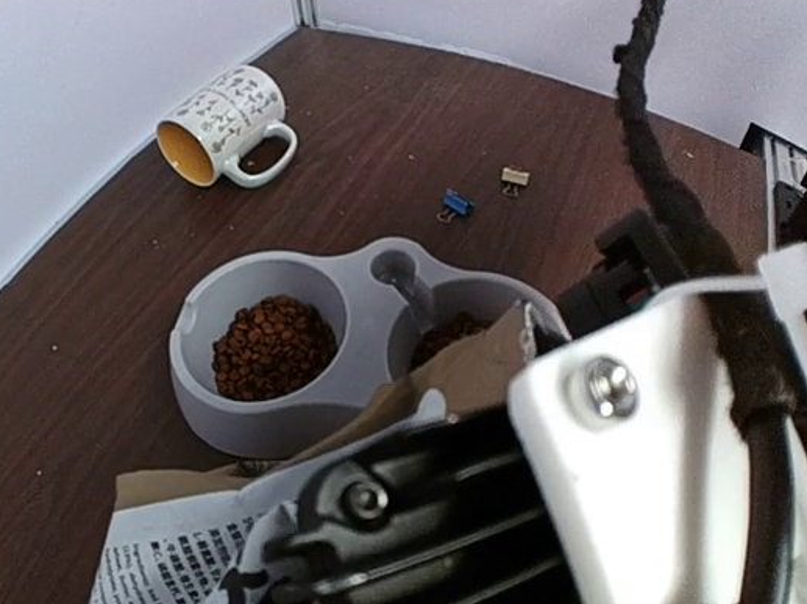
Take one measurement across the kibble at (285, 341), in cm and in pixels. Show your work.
Physical size: about 9.6 cm
Opposite edges: (214, 373), (327, 324)
Apparent size = sqrt((327 - 214)^2 + (373 - 324)^2) = 123 px
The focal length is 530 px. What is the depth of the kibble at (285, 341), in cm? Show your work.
Distance from the camera = focal length * physical size / apparent size = 530 * 9.6 / 123 = 41.4 cm
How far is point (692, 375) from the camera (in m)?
0.051
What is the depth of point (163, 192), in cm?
53.7
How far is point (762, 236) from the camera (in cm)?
42.7
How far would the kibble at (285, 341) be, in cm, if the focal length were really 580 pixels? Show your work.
Distance from the camera = focal length * physical size / apparent size = 580 * 9.6 / 123 = 45.3 cm
